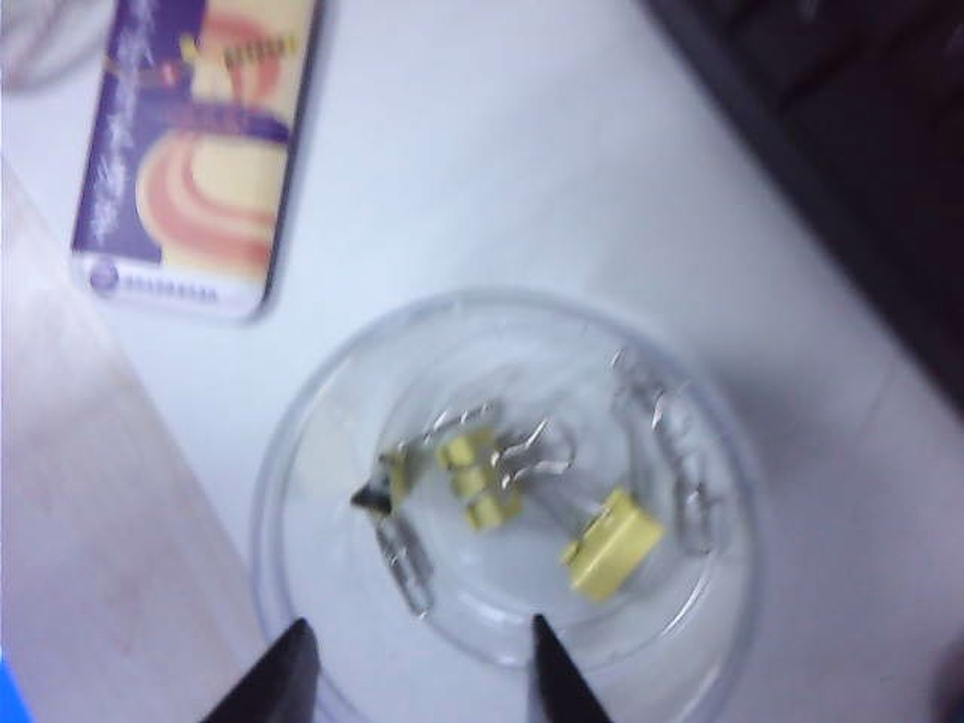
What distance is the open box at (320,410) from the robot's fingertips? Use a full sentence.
From the fingertips, the distance to the open box at (320,410) comes to 121 mm.
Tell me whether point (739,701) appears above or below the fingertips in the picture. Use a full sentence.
In the picture, point (739,701) is below the fingertips.
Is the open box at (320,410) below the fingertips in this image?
No.
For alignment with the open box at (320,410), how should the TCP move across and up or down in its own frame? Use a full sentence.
The sideways and vertical offset from the gripper's axis to the open box at (320,410) is 45 mm left and 40 mm down.
